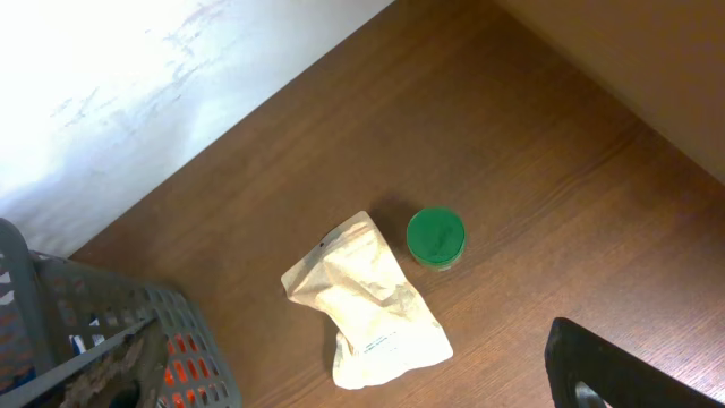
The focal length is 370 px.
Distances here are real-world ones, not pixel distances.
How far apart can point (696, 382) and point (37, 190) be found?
0.840m

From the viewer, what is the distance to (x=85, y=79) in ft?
1.404

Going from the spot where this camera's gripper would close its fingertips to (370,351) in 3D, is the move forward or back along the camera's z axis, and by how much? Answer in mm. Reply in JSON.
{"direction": "forward", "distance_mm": 336}

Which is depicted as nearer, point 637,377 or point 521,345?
point 637,377

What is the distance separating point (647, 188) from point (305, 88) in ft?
1.664

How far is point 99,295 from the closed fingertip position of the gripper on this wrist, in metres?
0.380

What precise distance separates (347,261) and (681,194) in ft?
1.378

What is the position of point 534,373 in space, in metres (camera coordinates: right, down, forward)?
(0.205, 0.200, 0.428)

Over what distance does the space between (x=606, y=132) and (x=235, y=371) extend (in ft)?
1.972

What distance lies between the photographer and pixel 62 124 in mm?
453

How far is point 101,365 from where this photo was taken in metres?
0.069

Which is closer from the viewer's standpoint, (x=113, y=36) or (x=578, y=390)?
(x=578, y=390)

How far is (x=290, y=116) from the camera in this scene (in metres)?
0.605

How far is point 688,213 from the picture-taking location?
0.436 meters

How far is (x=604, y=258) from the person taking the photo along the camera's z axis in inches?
17.45

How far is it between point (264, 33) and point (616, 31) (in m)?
0.454

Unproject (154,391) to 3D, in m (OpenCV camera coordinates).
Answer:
(-0.048, 0.045, 0.086)

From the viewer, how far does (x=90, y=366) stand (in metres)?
0.068

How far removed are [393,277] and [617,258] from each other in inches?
10.72

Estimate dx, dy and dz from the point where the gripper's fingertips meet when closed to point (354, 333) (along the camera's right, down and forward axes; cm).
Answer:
(-0.6, 12.1, 34.3)

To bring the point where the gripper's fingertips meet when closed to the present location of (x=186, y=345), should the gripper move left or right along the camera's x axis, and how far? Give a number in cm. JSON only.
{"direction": "left", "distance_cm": 21.3}

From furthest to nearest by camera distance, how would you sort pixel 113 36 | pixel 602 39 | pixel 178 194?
pixel 178 194 > pixel 602 39 > pixel 113 36

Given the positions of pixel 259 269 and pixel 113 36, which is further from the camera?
pixel 259 269

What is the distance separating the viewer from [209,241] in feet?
1.888

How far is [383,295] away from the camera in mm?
464

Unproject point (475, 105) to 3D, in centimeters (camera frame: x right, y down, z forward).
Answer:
(17.0, -14.2, 53.6)

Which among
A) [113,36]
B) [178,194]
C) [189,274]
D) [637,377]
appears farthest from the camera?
[178,194]
